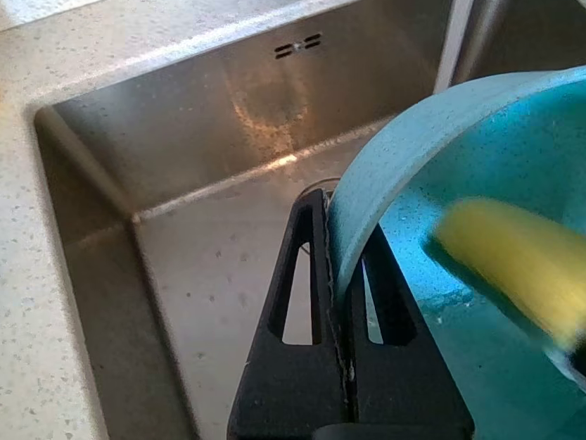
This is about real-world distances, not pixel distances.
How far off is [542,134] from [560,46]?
0.387 meters

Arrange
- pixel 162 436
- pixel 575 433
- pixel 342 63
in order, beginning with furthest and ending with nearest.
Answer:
pixel 342 63 > pixel 162 436 > pixel 575 433

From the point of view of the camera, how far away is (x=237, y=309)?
51.3cm

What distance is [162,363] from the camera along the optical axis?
445mm

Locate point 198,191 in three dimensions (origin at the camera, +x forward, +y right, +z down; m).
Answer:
(0.564, -0.116, -0.034)

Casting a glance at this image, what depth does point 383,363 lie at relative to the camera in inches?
3.19

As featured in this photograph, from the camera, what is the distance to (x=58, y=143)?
0.399m

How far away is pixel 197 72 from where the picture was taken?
0.418 metres

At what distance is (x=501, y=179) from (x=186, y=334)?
418 millimetres

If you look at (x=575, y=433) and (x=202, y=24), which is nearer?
(x=575, y=433)

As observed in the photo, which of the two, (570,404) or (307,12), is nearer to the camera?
(570,404)

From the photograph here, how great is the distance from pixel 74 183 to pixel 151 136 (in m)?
0.093

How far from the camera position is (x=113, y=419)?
291mm

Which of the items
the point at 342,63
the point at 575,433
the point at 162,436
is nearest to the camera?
the point at 575,433

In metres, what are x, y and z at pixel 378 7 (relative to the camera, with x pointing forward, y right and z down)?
(0.445, 0.083, -0.204)

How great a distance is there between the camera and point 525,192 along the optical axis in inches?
6.09

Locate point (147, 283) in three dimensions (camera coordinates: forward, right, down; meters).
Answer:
(0.506, -0.162, 0.071)

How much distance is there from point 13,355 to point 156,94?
248 millimetres

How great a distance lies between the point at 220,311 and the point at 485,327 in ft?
1.261

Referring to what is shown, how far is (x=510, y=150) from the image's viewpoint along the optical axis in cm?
14.7

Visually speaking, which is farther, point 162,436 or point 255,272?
point 255,272

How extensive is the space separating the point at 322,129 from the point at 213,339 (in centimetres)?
28.2

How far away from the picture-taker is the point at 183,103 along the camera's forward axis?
442 mm
